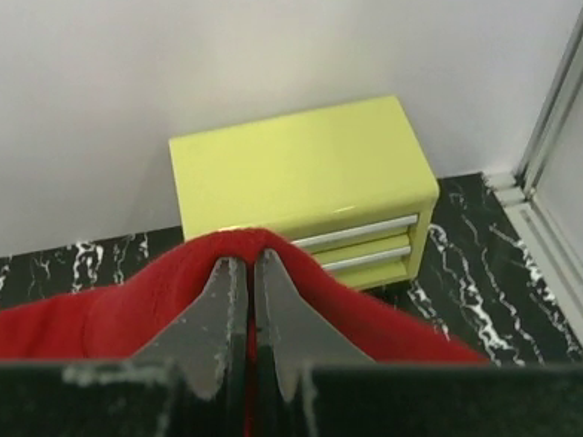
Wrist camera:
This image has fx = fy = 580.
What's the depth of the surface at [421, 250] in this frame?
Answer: 727 millimeters
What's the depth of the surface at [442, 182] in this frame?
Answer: 874 millimeters
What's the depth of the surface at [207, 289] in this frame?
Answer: 112 millimeters
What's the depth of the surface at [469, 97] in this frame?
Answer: 753 millimeters
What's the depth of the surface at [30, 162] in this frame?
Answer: 680 millimeters
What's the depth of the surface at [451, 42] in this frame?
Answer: 674 millimeters
